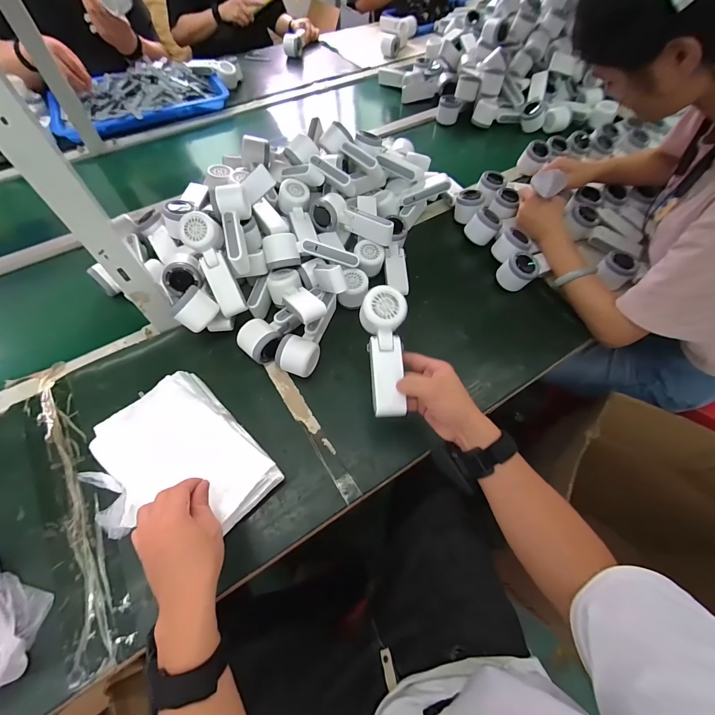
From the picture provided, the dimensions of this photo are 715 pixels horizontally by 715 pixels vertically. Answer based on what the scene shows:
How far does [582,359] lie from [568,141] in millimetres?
513

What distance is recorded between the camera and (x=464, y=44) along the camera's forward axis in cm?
109.5

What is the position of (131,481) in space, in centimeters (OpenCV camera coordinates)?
(-28.3, 15.5, 42.6)

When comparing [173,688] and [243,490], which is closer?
[173,688]

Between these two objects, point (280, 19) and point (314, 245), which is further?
point (280, 19)

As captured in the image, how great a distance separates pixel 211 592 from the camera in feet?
1.069

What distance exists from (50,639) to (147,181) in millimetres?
1092

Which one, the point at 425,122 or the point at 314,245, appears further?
the point at 425,122

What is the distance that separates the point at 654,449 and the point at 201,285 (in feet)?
3.478

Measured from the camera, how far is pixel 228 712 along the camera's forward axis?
30.5cm

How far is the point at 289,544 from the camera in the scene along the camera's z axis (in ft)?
1.438

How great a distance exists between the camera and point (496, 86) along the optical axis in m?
0.904

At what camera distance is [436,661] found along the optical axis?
18.87 inches

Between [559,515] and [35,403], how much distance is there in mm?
747

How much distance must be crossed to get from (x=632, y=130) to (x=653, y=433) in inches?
28.35

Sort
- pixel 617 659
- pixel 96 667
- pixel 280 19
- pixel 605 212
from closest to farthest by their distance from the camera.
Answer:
pixel 617 659
pixel 96 667
pixel 605 212
pixel 280 19

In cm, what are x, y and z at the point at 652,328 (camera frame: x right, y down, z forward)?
(48.0, -4.8, 55.3)

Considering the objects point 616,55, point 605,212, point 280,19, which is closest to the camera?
point 616,55

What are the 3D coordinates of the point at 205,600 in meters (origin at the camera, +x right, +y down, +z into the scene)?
(-0.142, 0.226, 0.317)

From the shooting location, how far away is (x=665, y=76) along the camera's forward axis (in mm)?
421

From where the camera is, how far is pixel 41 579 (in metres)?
0.417

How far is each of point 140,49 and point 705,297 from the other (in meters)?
1.516

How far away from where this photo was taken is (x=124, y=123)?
91.0 centimetres
